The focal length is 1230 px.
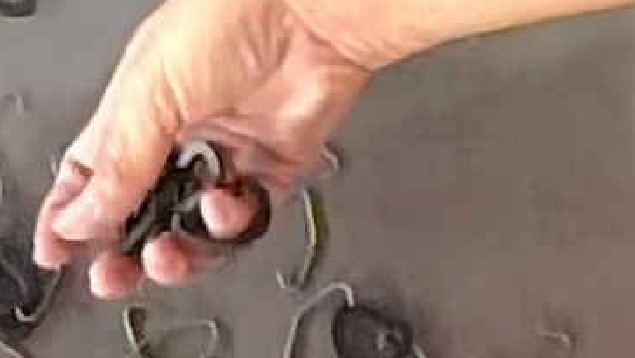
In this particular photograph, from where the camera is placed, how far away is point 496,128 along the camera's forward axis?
46.7 cm

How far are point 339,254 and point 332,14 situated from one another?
12.5 centimetres

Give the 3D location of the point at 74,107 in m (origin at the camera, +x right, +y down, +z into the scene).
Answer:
(-0.094, -0.027, 0.469)

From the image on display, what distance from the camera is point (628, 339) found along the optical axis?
18.19 inches

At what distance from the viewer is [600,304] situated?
18.27 inches

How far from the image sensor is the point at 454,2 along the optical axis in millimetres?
347

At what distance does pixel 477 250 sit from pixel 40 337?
163 mm

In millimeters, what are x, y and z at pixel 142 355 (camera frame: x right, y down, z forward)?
(-63, 63, 440)

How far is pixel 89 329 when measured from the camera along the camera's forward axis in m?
0.441

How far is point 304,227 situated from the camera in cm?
45.4

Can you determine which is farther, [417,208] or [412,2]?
[417,208]

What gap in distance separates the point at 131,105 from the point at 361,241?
124 mm

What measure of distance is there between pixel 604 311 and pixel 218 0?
19.8 centimetres

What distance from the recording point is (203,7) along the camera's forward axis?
0.362m

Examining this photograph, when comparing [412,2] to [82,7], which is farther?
[82,7]

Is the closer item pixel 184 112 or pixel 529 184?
pixel 184 112

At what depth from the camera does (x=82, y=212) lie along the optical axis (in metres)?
0.375

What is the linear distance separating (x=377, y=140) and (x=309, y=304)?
2.59 inches

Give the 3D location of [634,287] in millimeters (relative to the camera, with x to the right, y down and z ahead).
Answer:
(117, 40, 467)

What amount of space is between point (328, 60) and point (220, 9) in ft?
0.116

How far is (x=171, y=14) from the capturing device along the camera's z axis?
37.0 cm
